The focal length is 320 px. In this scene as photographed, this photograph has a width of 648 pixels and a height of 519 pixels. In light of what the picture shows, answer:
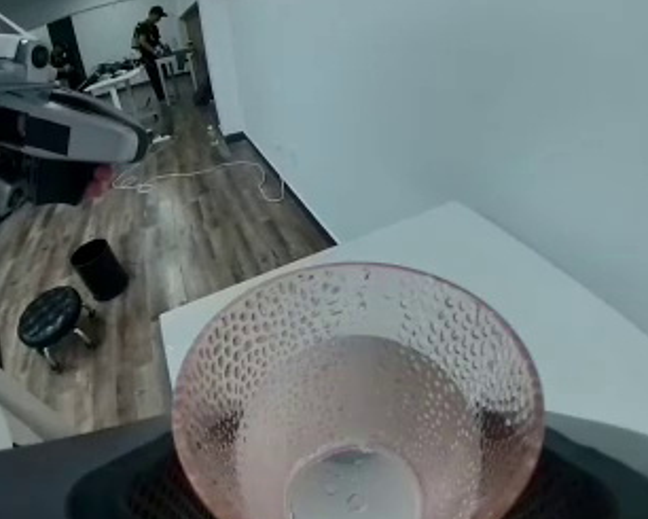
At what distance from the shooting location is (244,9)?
1.903m

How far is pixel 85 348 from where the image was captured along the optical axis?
4.611 feet

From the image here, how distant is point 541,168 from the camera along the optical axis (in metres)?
0.478

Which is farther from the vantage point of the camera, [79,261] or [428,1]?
[79,261]

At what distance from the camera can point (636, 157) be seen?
318 mm

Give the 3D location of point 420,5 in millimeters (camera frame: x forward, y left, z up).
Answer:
(586, -202, 573)

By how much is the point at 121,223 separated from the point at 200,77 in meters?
3.377

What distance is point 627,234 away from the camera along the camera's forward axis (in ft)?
1.193

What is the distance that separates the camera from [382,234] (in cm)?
59.1

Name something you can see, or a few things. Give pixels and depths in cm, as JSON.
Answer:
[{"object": "cup", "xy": [358, 384], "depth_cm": 9.4}]

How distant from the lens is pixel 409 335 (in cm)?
9.0

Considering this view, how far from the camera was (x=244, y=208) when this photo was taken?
7.232ft

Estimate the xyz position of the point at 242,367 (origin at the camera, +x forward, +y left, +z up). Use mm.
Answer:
(85, 22, -29)

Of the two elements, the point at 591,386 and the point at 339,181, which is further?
the point at 339,181

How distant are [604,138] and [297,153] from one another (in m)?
1.609

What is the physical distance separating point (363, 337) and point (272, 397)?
32mm

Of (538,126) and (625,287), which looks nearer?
(625,287)

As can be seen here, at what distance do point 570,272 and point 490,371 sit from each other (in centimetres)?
56.9
